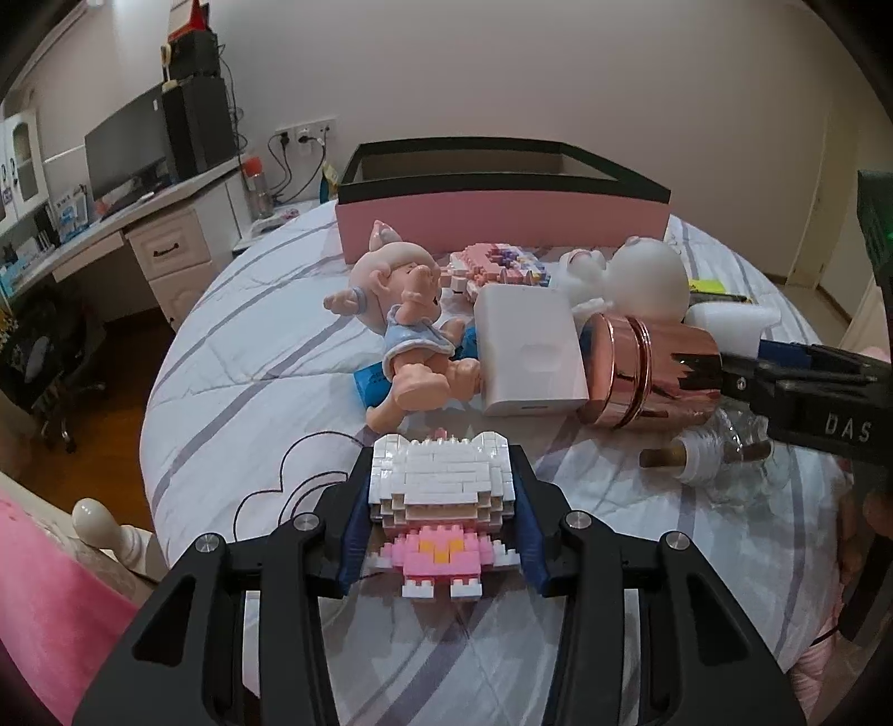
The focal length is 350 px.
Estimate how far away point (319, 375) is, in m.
0.15
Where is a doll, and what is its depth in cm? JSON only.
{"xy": [413, 330], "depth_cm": 11.6}
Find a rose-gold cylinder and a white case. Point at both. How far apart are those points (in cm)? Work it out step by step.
Rose-gold cylinder: at (648, 375), depth ≈ 10.1 cm
White case: at (531, 358), depth ≈ 12.1 cm
Gap across the image ≈ 3.8 cm
Depth gap = 12.1 − 10.1 = 2.0 cm
Distance = √(gap across the image² + depth gap²) = √(3.8² + 2.0²) = 4.3 cm
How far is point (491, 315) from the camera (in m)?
0.13
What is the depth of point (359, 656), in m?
0.07
